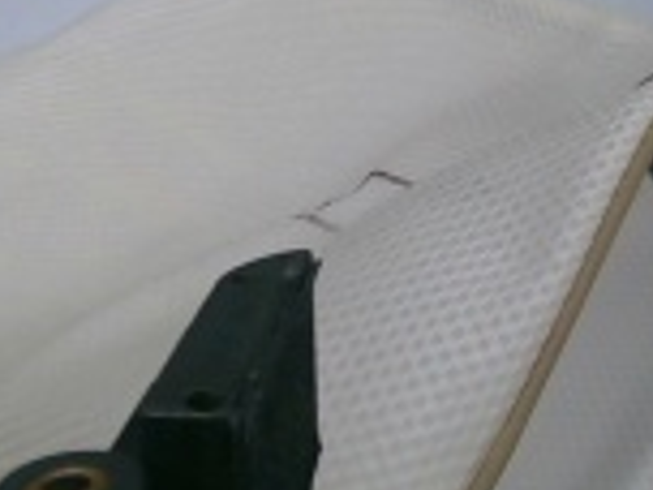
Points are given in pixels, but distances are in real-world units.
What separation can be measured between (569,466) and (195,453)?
7.31 inches

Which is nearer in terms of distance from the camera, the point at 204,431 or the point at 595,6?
the point at 204,431

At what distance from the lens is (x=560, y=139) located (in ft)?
0.687

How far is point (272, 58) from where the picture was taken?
37.9cm

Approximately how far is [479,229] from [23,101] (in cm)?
22.9

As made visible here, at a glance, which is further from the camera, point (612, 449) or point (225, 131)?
point (225, 131)

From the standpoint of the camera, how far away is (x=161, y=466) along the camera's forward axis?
7.5cm

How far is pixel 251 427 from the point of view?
76 mm

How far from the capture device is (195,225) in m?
0.318

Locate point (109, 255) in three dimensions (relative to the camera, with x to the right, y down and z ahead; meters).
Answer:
(-0.069, 0.004, 0.312)

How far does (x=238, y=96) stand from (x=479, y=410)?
0.214 meters

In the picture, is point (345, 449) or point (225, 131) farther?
point (225, 131)

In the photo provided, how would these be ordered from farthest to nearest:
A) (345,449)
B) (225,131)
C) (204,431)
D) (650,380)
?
(225,131), (650,380), (345,449), (204,431)

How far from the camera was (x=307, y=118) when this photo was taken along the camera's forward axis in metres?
0.351

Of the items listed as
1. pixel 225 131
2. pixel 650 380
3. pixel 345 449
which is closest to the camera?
pixel 345 449

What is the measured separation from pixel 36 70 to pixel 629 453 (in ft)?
0.883

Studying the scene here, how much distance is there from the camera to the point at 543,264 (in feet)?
0.619

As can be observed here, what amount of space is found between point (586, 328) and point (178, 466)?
214mm

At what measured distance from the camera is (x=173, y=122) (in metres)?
0.356

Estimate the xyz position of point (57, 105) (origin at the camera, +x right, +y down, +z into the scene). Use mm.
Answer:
(-101, -53, 368)

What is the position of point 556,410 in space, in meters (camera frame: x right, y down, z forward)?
(0.064, 0.046, 0.251)

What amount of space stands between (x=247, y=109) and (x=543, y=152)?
0.171 m

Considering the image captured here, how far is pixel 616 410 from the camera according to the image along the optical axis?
0.249 metres
